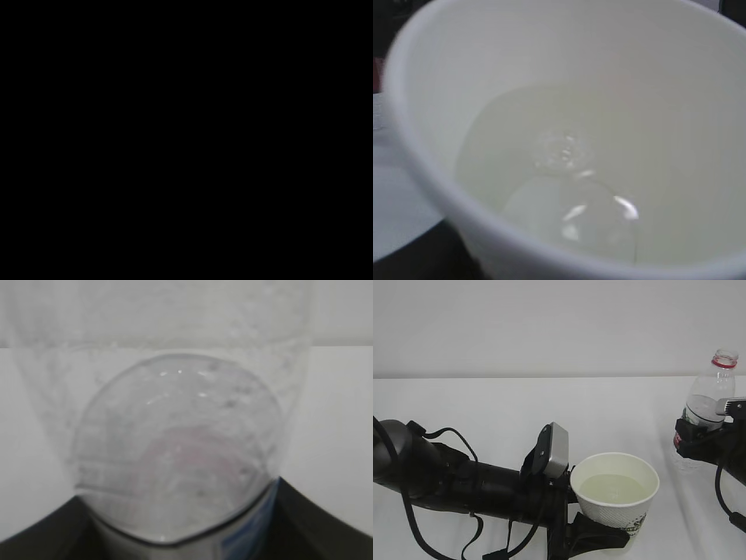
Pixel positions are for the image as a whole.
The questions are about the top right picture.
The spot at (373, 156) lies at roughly 21.2 centimetres from the camera.
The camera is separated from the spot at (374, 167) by 20.6 centimetres.
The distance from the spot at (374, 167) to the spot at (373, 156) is 1.1 centimetres.
